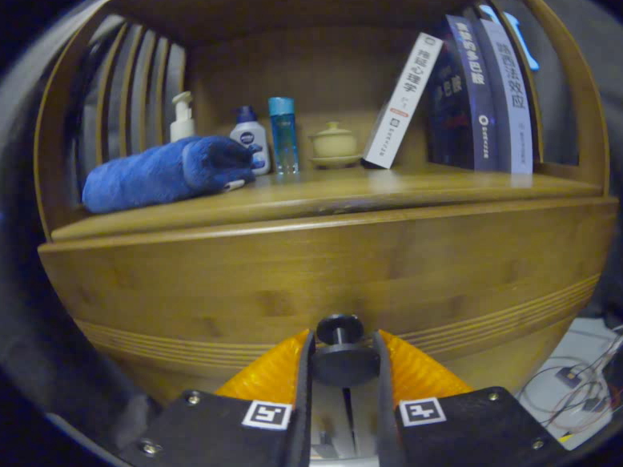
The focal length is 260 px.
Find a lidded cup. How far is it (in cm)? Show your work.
Position in the image: (335, 145)
Edges: (312, 146), (357, 143)
Size in pixels = √((357 - 312)² + (146 - 143)²) = 45 px
True size ≈ 6.6 cm
Distance from the camera = focal length × true size / size in pixels = 260 × 6.6 / 45 = 38.1 cm
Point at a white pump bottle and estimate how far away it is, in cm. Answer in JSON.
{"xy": [182, 118], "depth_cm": 31.9}
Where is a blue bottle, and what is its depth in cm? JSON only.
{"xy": [283, 134], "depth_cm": 36.7}
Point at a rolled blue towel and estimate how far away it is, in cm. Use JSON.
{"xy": [166, 171], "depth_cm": 17.6}
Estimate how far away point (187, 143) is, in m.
0.188
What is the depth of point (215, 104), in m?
0.401
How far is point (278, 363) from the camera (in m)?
0.104
